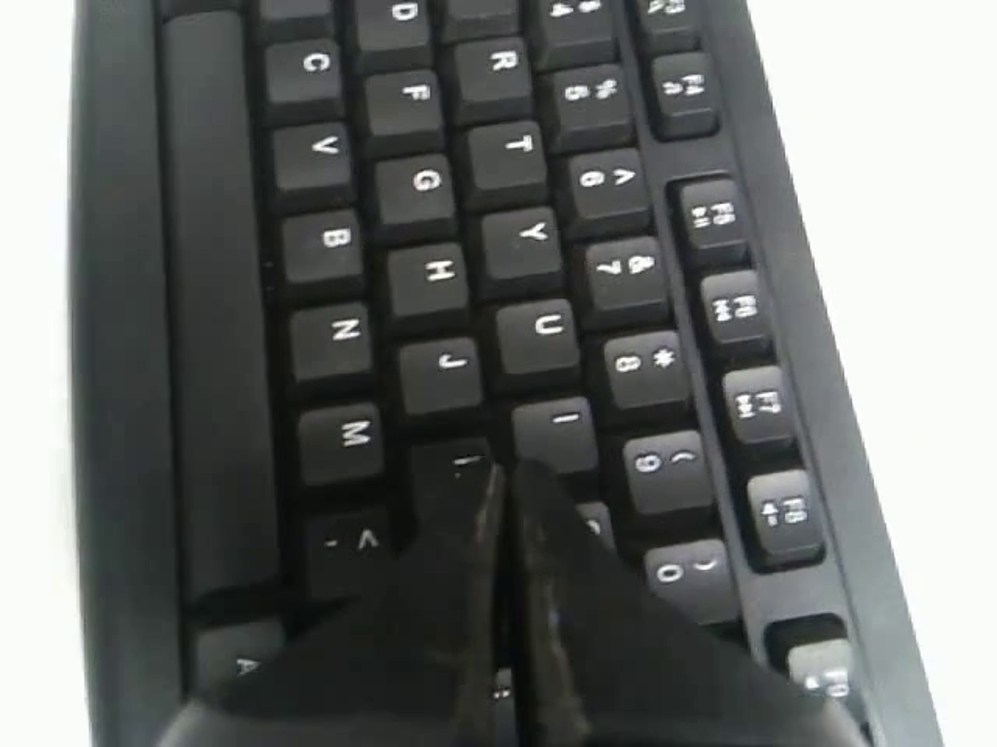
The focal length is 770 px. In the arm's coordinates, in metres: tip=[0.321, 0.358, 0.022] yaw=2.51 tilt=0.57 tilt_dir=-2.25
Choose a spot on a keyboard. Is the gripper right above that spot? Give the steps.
Keyboard: pixel (393, 240)
Spot straight below the gripper: (501, 553)
Error right in the image: about -0.022 m
Error up in the image: about 0.059 m
Image right, in the arm's axes = (cos(yaw), sin(yaw)) = (cos(2.51), sin(2.51)) = (-0.807, 0.590)
Image up, in the arm's axes = (-sin(yaw), cos(yaw)) = (-0.590, -0.807)
Move = error right * image right + error up * image up = -0.022 * (-0.807, 0.590) + 0.059 * (-0.590, -0.807) = (-0.017, -0.061) m
New position = tip + move = (0.321, 0.358) + (-0.017, -0.061) = (0.304, 0.297) m
Length of the move = sqrt((-0.017)^2 + (-0.061)^2) = 0.063 m
Lined up (within 0.02 m)? 0.063 >= 0.02, so no
